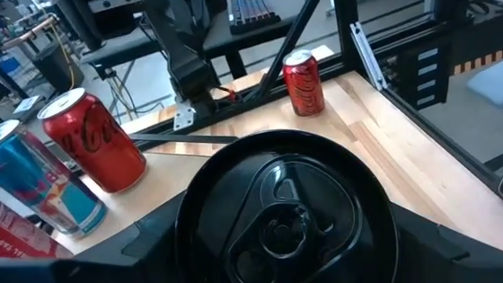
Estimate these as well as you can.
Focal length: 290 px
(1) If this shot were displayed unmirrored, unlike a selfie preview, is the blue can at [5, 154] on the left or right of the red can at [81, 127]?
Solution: left
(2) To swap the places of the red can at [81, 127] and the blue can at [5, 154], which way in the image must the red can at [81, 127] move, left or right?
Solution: left
